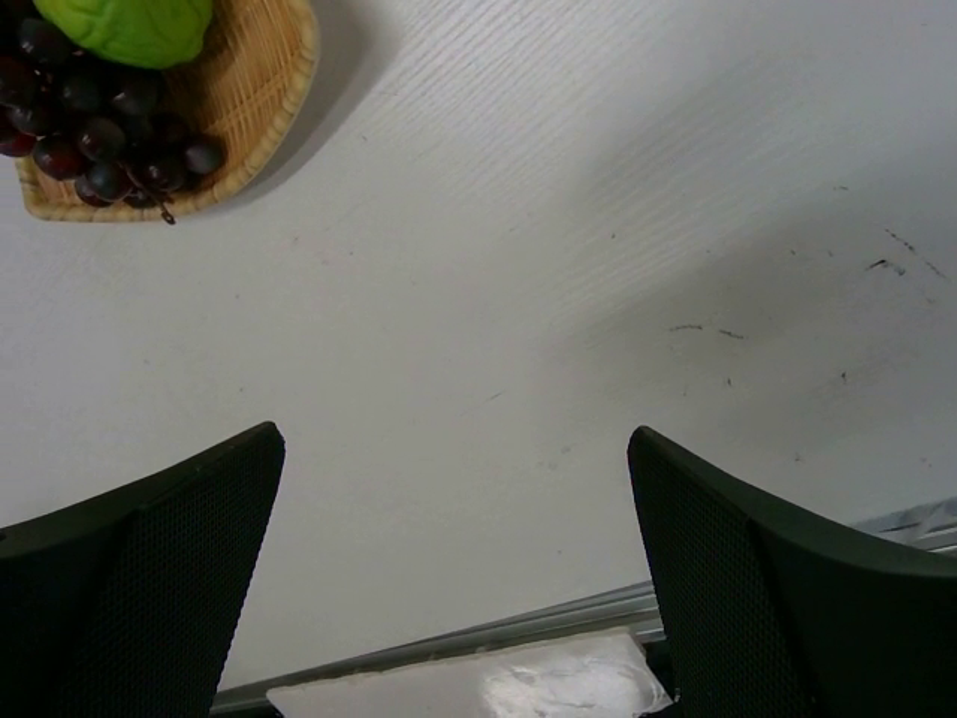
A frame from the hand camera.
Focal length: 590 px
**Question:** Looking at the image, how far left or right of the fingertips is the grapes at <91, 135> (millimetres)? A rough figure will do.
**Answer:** 175 mm left

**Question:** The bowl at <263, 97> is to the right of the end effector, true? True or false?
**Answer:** false

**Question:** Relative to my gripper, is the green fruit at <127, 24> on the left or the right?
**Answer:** left

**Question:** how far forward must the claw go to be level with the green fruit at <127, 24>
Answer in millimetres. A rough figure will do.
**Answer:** 185 mm

